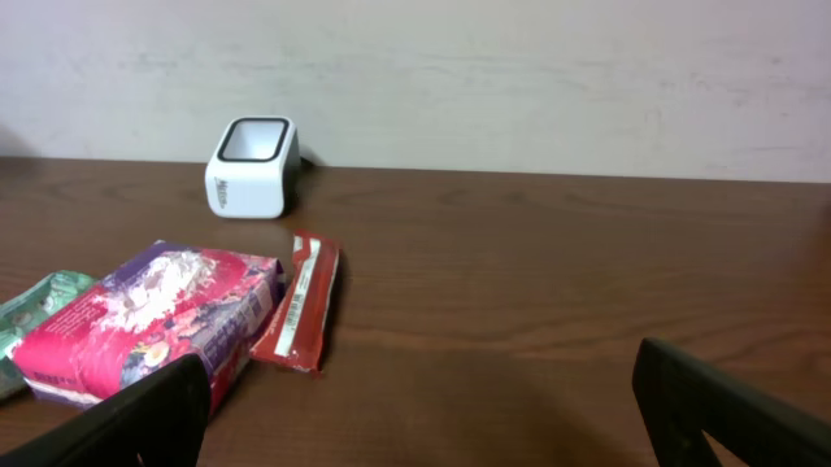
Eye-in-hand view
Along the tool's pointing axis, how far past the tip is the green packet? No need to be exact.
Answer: Ignoring sideways offset, the green packet is ahead of the fingertips along the approach axis by 16 cm.
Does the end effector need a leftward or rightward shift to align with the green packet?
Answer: The lateral correction needed for the green packet is to the left.
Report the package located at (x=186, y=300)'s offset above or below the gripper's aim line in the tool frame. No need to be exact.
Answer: The TCP, moving up or down in the tool frame to center on the package located at (x=186, y=300), needs to go 9 cm down.
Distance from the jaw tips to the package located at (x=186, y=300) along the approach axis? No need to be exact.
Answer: Along the tool axis, the package located at (x=186, y=300) sits beyond the tool tip by 16 cm.
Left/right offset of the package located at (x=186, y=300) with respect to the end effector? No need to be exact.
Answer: The left/right displacement of the package located at (x=186, y=300) relative to the tool tip is 15 cm to the left.
